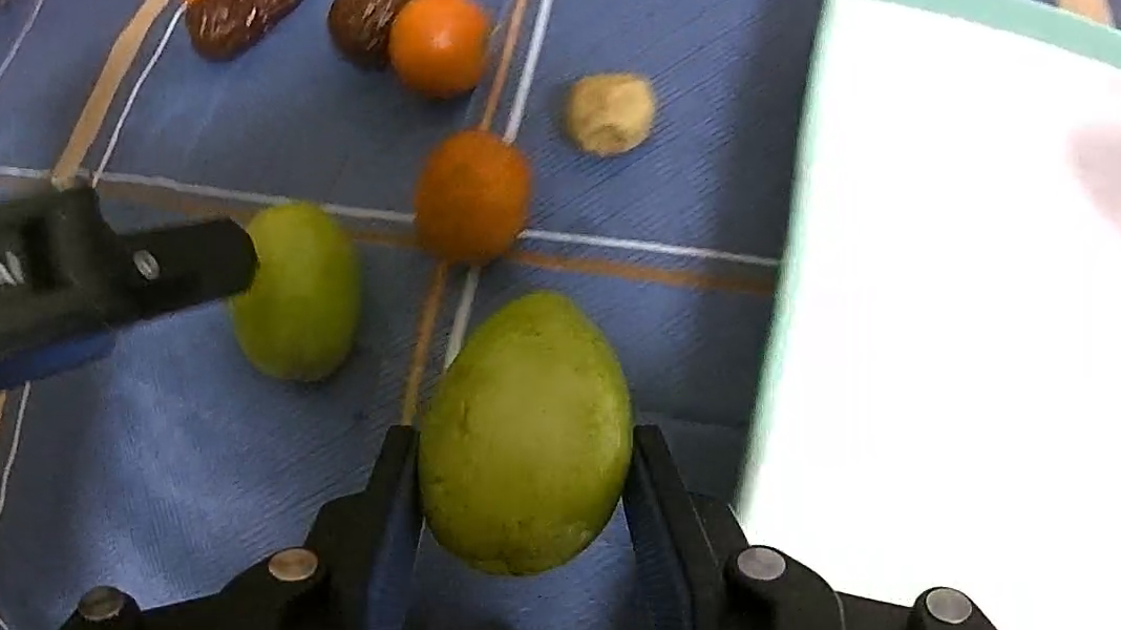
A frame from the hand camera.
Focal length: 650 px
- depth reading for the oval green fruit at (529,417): 97 mm
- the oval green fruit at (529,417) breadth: 35 mm
